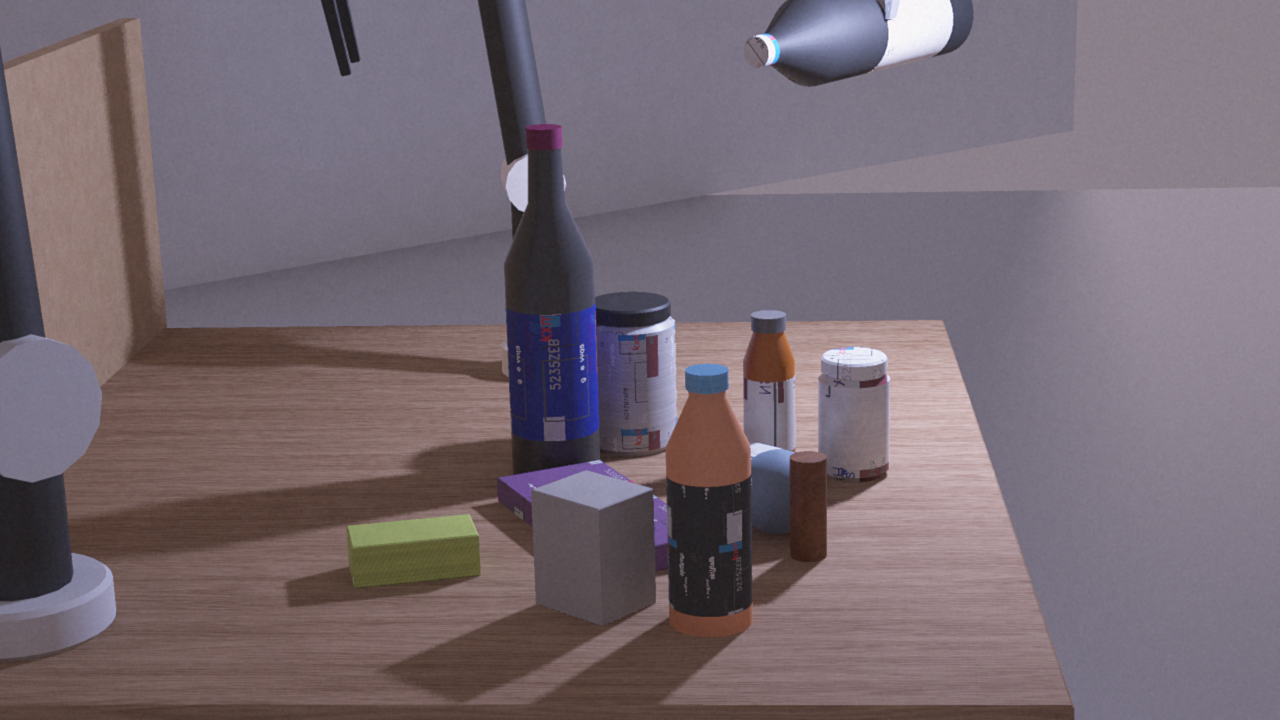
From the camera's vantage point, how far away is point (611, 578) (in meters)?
1.473

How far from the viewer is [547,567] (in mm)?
1501

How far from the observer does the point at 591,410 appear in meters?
1.774

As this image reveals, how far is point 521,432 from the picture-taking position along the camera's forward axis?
1772mm

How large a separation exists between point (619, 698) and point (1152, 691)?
1.601m

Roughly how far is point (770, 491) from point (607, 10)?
171.53 inches

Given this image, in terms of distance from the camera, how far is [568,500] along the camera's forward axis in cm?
147.1

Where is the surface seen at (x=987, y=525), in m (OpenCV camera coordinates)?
(0.275, 0.131, 1.654)

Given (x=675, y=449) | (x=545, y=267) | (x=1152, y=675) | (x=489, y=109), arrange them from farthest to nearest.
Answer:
(x=489, y=109)
(x=1152, y=675)
(x=545, y=267)
(x=675, y=449)

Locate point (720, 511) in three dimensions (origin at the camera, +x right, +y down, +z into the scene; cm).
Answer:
(5.5, 10.4, 142.8)

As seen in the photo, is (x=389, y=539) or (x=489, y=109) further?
(x=489, y=109)

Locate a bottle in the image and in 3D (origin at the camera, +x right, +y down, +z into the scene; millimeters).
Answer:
(856, 37), at (207, -309, 2000)

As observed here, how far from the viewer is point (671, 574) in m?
1.459

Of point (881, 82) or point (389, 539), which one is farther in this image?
point (881, 82)

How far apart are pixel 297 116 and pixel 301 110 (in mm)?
19

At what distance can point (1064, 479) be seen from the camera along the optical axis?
3.623m

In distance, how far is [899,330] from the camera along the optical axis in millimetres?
2240

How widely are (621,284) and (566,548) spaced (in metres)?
3.639
